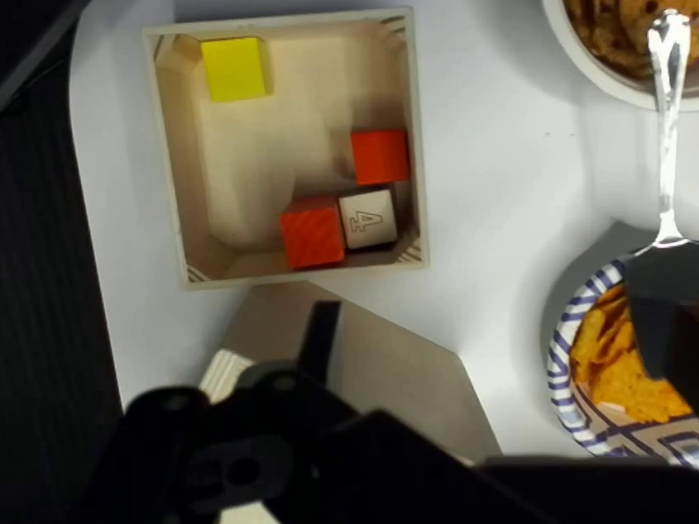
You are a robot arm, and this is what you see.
Q: Looking at this photo, is the sorter located at (391, 369) or the point at (158, 283) farther from where the picture was taken?
A: The point at (158, 283).
Q: distance camera the point at (22, 248)
Say it as you would aloud.
A: One hundred twenty-one centimetres.
Q: I need to know: is the shallow wooden tray located at (283, 145) nearer the camera than the serving spatula located at (669, 152) is?
A: No.
Q: Give the depth of the point at (106, 99) relative to the camera. Say it as you would aloud.
A: Thirty-six centimetres.
